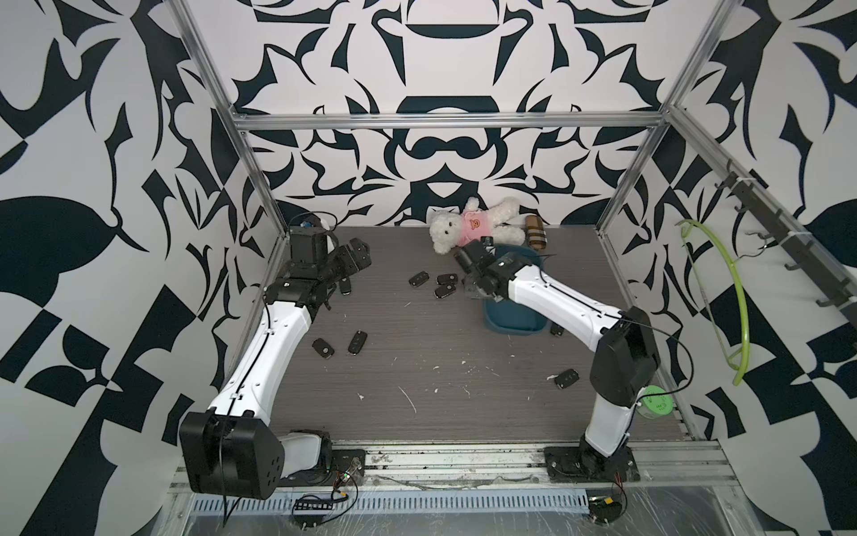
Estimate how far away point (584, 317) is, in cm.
51.5
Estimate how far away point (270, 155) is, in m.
1.031
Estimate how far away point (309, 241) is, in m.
0.579
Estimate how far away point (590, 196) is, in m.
1.171
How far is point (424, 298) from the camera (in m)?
1.041
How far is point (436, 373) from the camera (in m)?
0.898
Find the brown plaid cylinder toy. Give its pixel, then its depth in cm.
(537, 236), 116.4 cm
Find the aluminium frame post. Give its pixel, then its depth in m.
(258, 173), 1.056 m
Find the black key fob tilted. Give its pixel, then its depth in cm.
(418, 279), 106.2 cm
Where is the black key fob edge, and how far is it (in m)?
(442, 279), 1.065 m
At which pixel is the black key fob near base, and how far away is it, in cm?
(564, 381), 86.6 cm
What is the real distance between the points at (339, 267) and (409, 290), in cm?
39.4
